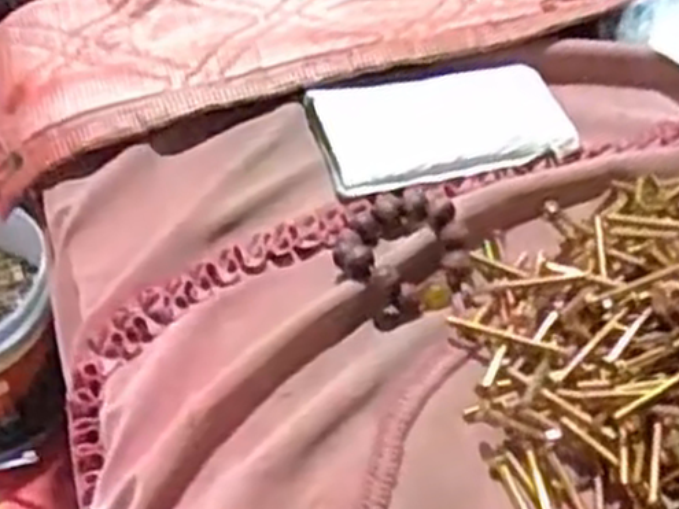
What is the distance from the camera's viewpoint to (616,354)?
0.539 metres

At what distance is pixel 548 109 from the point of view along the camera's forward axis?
700 millimetres

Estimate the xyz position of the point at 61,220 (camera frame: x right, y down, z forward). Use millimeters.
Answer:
(-171, -21, 644)

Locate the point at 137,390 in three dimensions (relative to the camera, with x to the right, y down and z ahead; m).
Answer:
(-0.106, 0.072, 0.550)

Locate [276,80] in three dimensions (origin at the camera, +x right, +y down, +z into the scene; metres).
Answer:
(-0.042, -0.114, 0.701)

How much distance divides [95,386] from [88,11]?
316 mm

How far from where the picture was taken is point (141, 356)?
56.9 cm

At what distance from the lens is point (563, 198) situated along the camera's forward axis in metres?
0.658

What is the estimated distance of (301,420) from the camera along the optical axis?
0.536m

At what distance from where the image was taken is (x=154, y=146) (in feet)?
2.204

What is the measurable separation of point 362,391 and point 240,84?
24.6 centimetres

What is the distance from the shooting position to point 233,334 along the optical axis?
57.3 centimetres

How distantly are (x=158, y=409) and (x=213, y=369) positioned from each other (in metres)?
0.036

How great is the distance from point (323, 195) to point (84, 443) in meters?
0.212

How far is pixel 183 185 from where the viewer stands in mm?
651

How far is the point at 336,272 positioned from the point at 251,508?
15.9cm

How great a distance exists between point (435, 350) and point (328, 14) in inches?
12.05

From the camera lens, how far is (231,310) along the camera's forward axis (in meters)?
0.589
